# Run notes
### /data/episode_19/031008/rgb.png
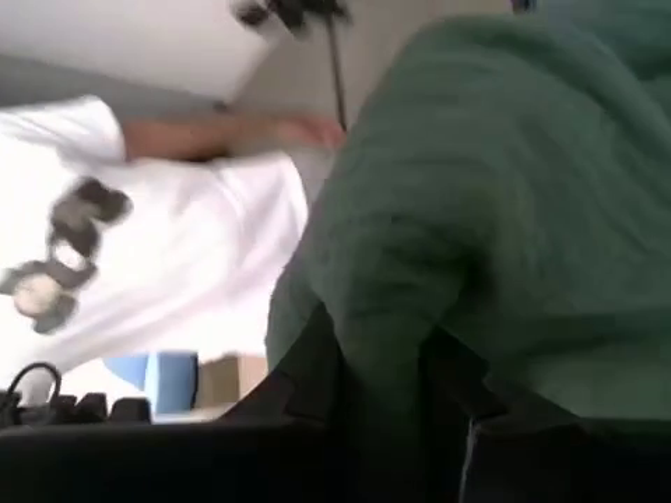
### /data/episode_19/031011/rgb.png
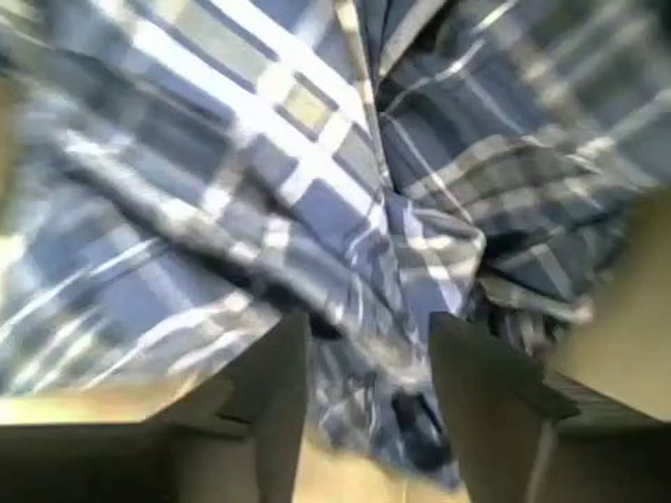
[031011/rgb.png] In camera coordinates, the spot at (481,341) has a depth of 9 centimeters.
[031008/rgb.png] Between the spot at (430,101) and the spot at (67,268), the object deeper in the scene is the spot at (67,268).
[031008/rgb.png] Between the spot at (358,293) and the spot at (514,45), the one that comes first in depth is the spot at (358,293).
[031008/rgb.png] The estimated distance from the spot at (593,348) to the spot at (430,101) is 9 centimeters.
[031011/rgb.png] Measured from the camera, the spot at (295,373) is 8 centimeters away.
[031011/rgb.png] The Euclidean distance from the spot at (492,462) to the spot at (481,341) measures 2 centimeters.
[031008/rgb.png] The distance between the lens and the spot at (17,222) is 53 centimeters.
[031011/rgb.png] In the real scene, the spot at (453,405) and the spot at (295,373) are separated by 3 centimeters, point to point.
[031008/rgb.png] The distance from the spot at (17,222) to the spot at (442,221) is 59 centimeters.
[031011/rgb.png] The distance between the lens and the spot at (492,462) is 7 centimeters.
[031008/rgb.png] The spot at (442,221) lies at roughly 10 centimeters from the camera.
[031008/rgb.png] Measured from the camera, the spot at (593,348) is 13 centimeters away.
